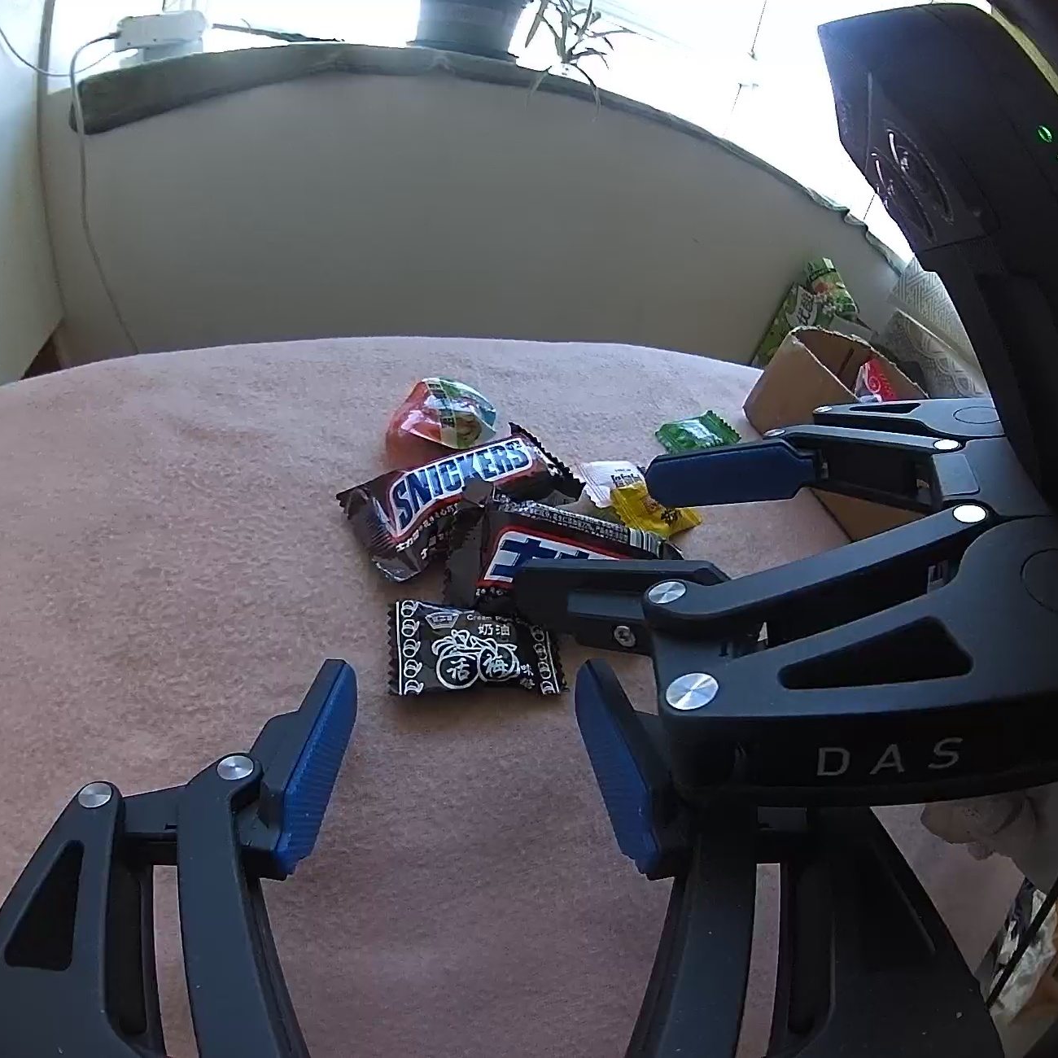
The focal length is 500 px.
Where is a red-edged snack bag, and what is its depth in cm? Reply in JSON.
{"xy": [401, 516], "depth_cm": 15.3}
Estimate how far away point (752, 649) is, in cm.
6.9
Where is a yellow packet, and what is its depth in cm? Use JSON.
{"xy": [640, 512], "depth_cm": 17.8}
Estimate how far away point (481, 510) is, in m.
0.149
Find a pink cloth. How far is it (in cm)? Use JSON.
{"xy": [93, 570], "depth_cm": 13.1}
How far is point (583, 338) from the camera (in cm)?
73.4
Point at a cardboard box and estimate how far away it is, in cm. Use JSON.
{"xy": [812, 369], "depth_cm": 19.9}
